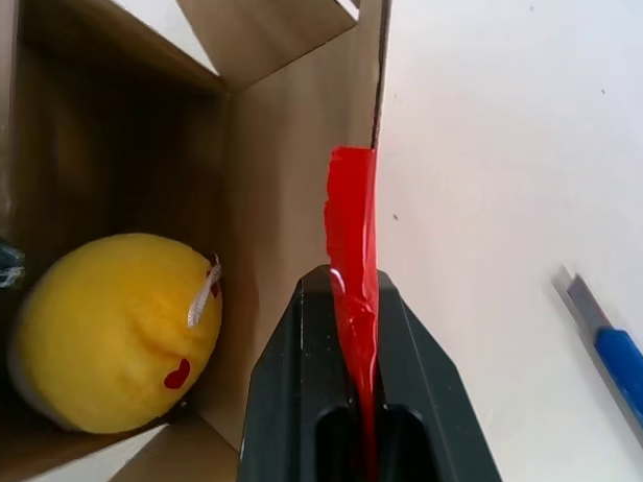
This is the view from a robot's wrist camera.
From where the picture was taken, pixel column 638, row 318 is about 17.8cm away.
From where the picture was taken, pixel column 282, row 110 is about 14.8cm away.
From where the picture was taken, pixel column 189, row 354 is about 12.9cm away.
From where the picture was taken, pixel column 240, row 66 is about 15.9cm away.
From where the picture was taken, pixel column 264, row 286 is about 13.6cm away.
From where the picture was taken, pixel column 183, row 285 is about 13.1cm away.
